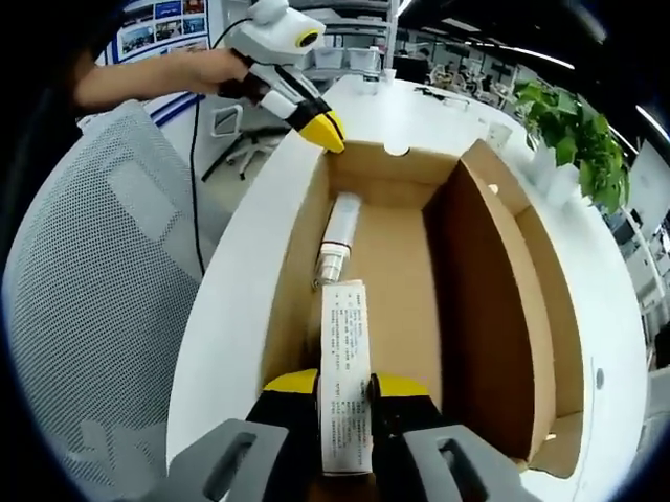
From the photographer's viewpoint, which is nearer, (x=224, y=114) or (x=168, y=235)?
(x=168, y=235)

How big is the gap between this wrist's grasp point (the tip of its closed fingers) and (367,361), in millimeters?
19

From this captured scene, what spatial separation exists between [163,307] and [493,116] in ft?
4.66

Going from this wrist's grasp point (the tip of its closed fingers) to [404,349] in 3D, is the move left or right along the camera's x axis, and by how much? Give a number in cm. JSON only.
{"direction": "right", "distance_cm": 4.1}

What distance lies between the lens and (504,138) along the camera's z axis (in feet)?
1.34

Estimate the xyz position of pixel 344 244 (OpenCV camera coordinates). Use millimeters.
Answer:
(0, -23, 205)

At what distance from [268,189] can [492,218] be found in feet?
0.93

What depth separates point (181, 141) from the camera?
3.712ft

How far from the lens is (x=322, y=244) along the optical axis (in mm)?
207

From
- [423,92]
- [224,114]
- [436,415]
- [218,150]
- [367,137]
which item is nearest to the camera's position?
[436,415]

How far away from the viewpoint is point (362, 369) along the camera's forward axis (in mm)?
107

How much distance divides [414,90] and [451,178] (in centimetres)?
99.1

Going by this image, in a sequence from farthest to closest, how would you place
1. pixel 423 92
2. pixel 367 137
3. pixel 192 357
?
pixel 423 92
pixel 367 137
pixel 192 357

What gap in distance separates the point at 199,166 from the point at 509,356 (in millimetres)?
2192

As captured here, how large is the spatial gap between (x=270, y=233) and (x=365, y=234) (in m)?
0.11

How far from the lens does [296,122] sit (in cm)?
17.2

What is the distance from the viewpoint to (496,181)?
22.3 centimetres

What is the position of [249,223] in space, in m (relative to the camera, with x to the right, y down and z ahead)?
(-0.120, -0.058, 0.258)

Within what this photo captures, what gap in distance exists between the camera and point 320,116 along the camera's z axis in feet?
0.57

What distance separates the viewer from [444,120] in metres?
0.53

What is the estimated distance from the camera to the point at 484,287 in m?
0.16

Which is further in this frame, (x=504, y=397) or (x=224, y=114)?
(x=224, y=114)

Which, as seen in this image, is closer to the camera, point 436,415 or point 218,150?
point 436,415

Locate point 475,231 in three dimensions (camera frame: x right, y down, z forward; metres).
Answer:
(0.120, -0.034, 0.176)

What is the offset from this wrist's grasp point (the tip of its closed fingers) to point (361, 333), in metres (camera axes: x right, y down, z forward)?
(-0.002, -0.020, -0.009)

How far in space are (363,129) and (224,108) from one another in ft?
4.38

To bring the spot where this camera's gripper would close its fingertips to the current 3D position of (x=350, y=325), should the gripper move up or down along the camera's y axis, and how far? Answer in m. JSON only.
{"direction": "up", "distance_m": 0.023}
